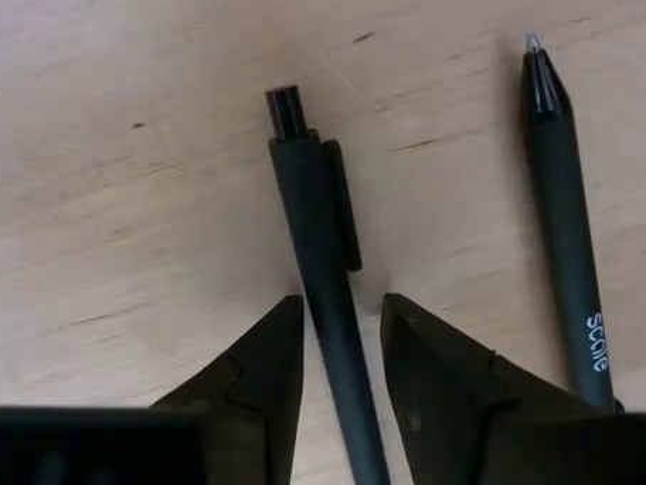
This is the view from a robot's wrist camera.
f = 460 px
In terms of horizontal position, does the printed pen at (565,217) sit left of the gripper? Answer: No.
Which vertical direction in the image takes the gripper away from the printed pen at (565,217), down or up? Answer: Down.
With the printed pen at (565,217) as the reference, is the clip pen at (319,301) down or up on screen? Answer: Down.
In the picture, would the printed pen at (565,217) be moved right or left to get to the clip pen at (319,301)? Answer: Left.
